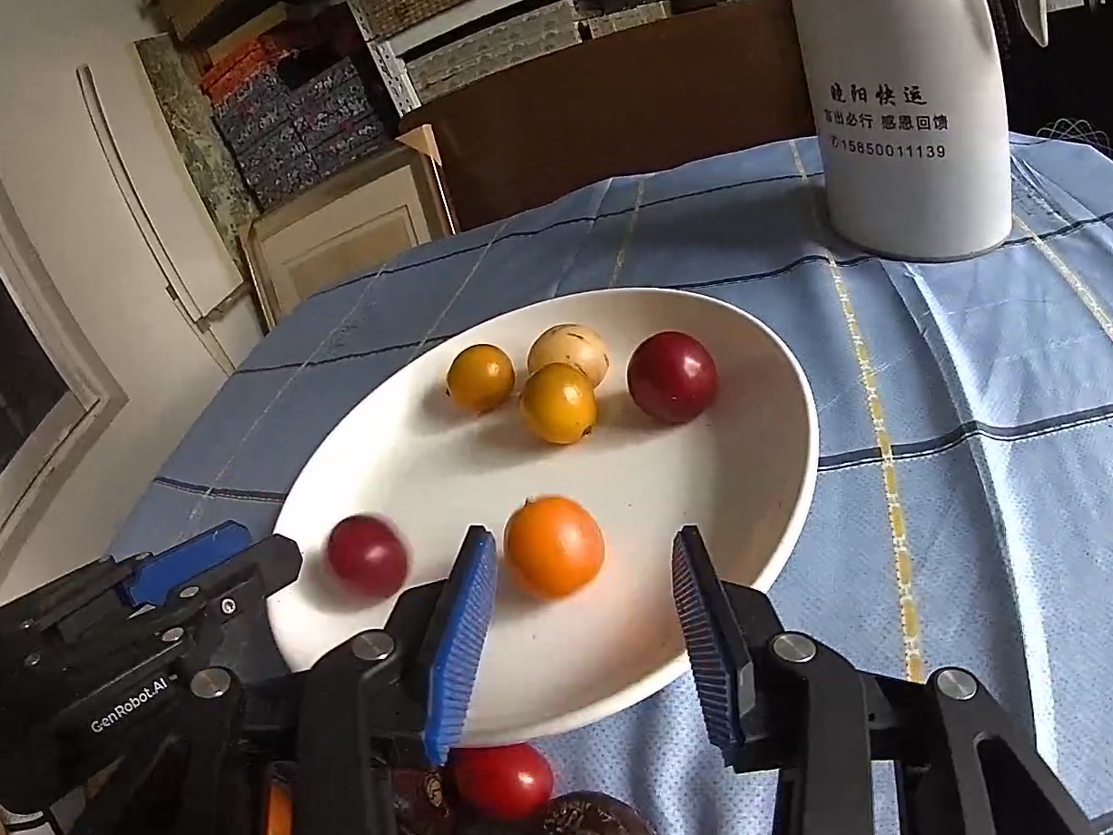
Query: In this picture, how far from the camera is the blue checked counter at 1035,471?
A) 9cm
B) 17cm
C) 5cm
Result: B
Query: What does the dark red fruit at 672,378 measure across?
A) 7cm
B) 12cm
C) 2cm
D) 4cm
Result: D
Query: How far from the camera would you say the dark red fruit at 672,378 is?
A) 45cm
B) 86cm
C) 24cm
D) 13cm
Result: C
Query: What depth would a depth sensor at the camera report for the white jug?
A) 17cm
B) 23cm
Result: B
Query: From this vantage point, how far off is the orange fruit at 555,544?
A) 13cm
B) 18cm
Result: B
